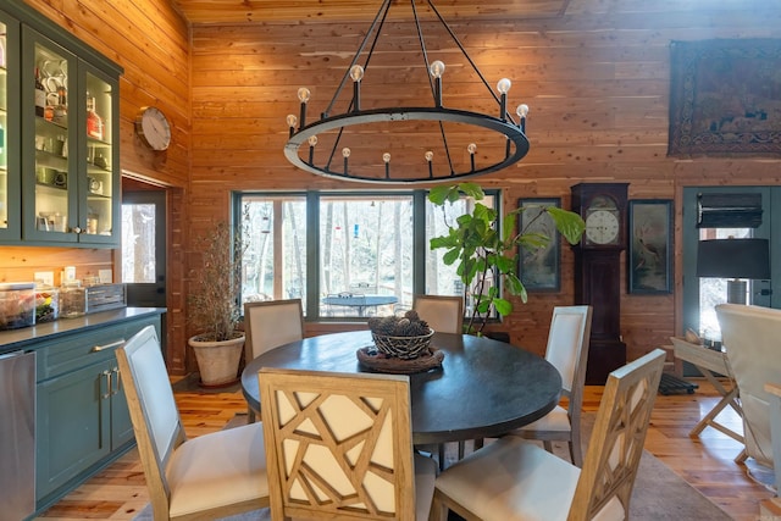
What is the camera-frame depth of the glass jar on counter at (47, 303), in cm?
221.7
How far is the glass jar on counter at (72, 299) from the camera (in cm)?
236.9
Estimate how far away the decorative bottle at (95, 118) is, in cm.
252.9
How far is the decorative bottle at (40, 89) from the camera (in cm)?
213.7
